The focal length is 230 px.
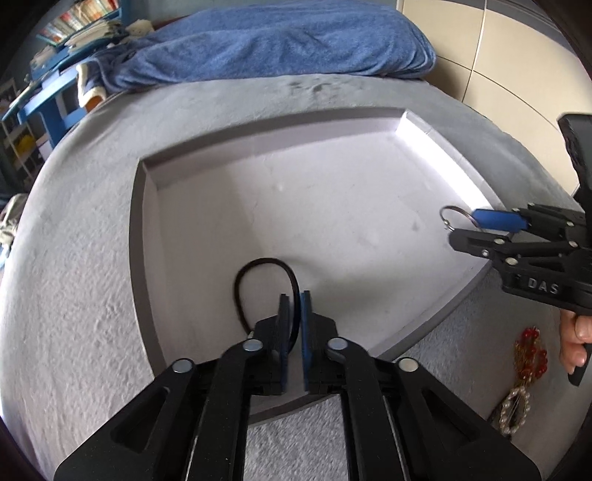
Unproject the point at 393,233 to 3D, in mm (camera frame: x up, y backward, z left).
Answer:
(9, -169, -77)

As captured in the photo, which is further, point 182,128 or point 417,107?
point 417,107

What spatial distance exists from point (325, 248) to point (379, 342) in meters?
0.073

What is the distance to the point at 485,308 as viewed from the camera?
0.426ft

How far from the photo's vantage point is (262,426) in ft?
0.298

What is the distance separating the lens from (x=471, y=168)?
0.593 ft

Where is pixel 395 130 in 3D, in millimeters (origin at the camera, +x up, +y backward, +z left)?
(153, -258, -133)

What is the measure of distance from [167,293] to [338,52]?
0.873 m

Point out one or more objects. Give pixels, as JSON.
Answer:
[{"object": "black band", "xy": [259, 266]}]

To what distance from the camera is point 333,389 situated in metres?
0.063

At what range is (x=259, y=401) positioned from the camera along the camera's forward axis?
9.7cm

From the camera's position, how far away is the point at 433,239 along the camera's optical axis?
0.167m

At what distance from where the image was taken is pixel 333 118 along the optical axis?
0.727 feet

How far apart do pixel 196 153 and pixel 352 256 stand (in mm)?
163

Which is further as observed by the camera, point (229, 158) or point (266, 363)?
point (229, 158)

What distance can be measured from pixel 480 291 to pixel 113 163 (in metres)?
0.456

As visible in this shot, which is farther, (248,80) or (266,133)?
(248,80)

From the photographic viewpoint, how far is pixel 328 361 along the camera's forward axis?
72mm
